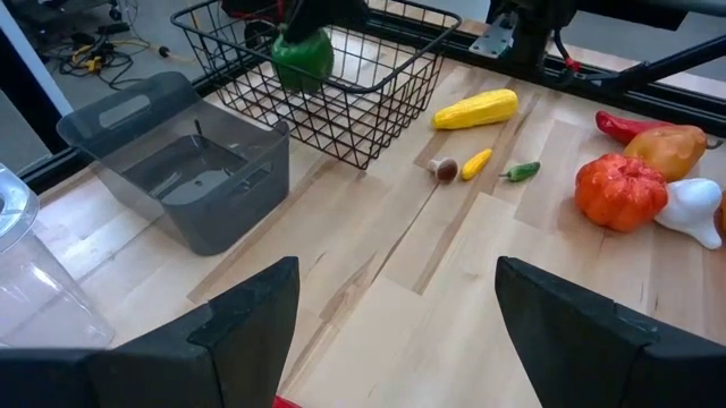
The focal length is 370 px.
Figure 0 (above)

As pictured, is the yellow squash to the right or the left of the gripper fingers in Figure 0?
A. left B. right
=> B.
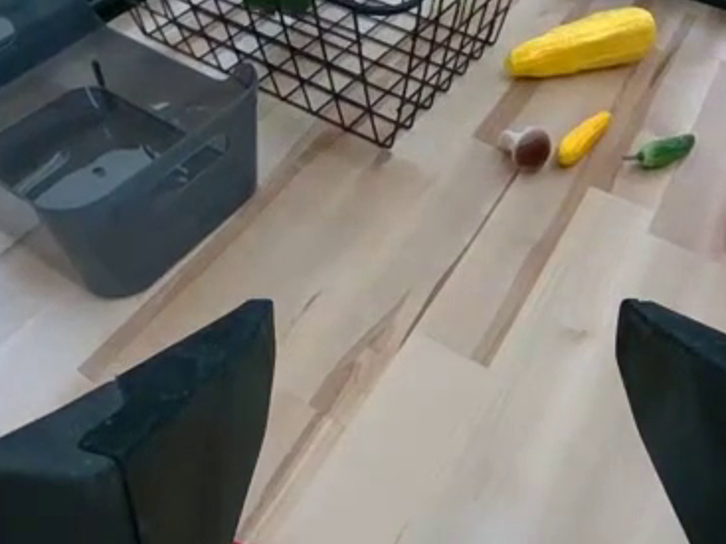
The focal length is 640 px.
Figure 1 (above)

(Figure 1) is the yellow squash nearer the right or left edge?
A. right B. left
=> A.
